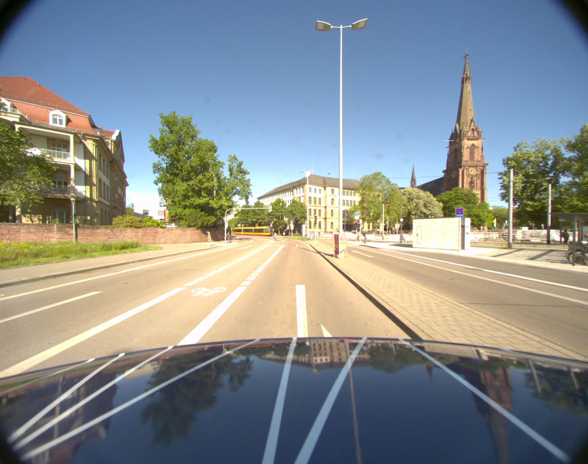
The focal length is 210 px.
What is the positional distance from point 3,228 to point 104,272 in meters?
17.5

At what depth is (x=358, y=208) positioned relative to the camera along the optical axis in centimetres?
6719

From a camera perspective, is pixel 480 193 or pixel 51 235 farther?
pixel 480 193

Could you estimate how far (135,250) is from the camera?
17346 mm

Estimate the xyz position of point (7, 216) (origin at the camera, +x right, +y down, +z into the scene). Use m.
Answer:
(-38.94, -2.41, 27.92)

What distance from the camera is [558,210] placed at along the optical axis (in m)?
38.3

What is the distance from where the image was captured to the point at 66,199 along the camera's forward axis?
28334 mm

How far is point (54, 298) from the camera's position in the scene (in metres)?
5.76

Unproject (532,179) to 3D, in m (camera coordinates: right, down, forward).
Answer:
(47.92, -11.13, 41.72)

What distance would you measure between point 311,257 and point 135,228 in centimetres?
2209

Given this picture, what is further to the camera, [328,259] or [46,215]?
[46,215]

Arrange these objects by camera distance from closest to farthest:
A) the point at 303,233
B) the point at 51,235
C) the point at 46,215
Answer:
the point at 51,235
the point at 46,215
the point at 303,233

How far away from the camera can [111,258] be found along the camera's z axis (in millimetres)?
13025

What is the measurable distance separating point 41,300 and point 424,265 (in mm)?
14161

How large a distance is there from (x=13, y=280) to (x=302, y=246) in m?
19.5

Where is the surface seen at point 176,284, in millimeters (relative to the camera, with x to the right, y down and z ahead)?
(-4025, 1716, 7025)

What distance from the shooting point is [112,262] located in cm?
1183

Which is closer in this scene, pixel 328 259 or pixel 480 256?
pixel 328 259

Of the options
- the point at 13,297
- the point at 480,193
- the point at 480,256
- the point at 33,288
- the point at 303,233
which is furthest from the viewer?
the point at 480,193

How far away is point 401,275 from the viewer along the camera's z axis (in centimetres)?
778

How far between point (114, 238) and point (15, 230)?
6518 mm

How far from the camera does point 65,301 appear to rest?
5.49m

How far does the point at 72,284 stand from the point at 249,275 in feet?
20.6
